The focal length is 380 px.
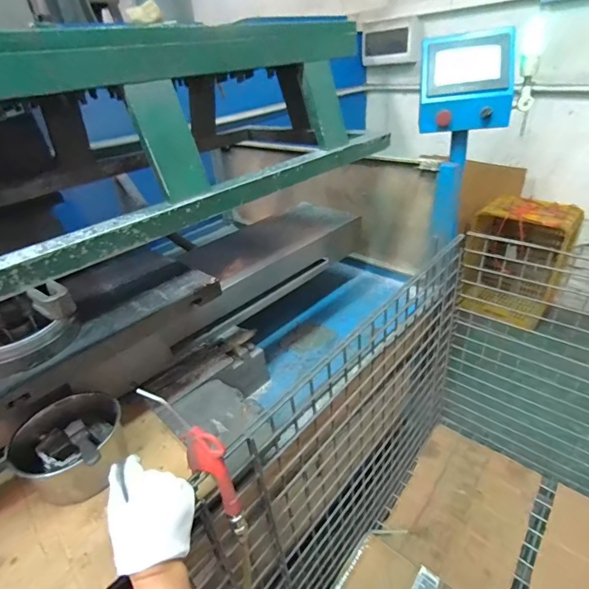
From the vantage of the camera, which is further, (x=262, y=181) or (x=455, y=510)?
(x=455, y=510)

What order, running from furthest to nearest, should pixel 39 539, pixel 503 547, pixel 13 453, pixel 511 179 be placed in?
pixel 511 179 > pixel 503 547 > pixel 13 453 > pixel 39 539

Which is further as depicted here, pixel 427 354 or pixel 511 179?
pixel 511 179

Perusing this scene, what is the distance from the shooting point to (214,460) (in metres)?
0.488

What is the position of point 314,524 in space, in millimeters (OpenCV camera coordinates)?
(44, 504, 826)

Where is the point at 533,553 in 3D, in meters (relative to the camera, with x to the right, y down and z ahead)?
(0.667, 0.722, 1.052)

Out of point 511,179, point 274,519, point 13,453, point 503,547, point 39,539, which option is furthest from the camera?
point 511,179

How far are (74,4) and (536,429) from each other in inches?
103.18

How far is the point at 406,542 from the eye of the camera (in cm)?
108.1

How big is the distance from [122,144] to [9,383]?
1.916 ft

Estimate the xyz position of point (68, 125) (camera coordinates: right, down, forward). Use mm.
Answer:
(-483, -360, 798)

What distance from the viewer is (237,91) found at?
1.759 metres

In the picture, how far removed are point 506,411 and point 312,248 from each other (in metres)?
0.967

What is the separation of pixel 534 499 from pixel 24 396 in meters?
1.343

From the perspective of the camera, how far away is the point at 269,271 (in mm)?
943

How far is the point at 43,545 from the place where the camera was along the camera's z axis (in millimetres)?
508

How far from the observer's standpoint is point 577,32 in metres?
1.595

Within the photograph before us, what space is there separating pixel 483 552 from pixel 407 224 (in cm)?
96.7

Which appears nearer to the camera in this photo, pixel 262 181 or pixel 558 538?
pixel 262 181

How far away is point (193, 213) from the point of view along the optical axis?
0.562m

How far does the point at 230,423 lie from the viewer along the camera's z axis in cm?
70.6

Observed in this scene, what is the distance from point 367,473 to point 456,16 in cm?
225.2

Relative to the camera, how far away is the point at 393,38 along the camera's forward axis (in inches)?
85.08
